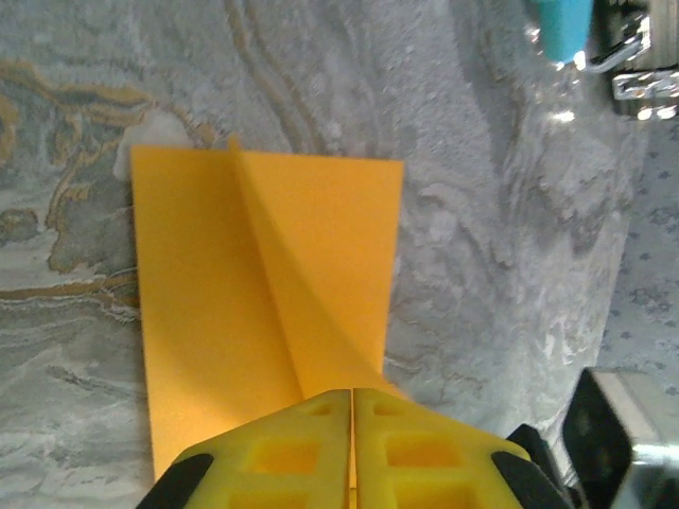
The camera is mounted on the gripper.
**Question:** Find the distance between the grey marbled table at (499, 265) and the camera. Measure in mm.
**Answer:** 253

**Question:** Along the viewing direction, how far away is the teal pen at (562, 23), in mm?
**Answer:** 206

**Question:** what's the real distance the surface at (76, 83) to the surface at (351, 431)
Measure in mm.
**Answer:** 87

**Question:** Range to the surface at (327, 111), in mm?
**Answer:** 132

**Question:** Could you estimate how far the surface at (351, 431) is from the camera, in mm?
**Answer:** 73

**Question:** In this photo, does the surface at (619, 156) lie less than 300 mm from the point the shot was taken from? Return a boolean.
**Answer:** False

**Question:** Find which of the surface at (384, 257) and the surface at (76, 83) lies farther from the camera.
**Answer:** surface at (384, 257)

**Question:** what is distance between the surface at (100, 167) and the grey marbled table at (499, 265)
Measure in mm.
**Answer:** 221

